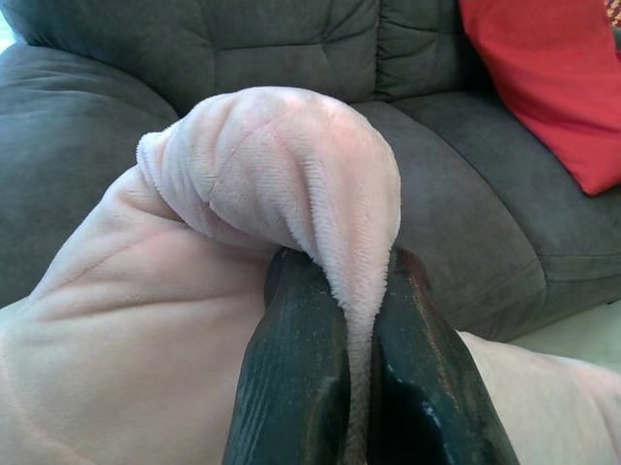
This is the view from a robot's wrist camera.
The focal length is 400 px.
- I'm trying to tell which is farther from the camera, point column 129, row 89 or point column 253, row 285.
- point column 129, row 89
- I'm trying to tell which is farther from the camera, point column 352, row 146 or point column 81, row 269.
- point column 81, row 269
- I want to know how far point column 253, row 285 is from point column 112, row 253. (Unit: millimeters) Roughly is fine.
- 41 mm
